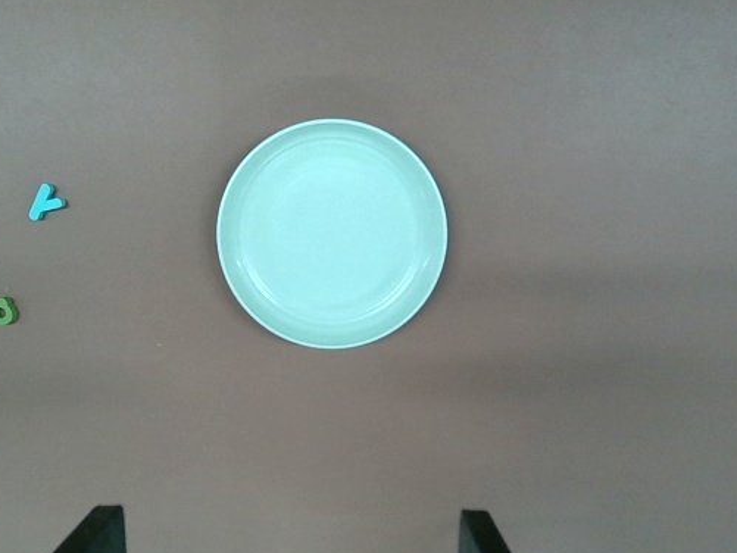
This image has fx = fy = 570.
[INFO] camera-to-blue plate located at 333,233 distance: 20 in.
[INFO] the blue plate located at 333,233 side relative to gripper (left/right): Right.
